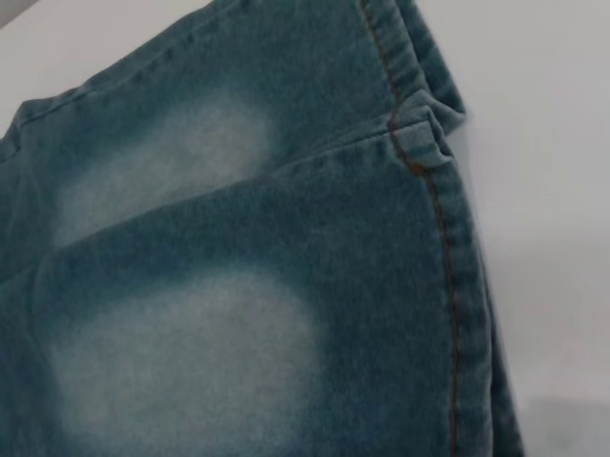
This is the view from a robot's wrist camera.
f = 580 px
pixel (254, 314) depth estimate:
0.284 metres
pixel (283, 31) camera distance:
0.324 metres
pixel (160, 280) observed depth:
0.312 metres
pixel (517, 78)/pixel (168, 262) closer to camera:
pixel (517, 78)
pixel (34, 204) range from camera:
0.408 metres
Distance (pixel (34, 204), pixel (160, 280)):
0.154 metres
pixel (461, 347) range from camera:
0.228 metres
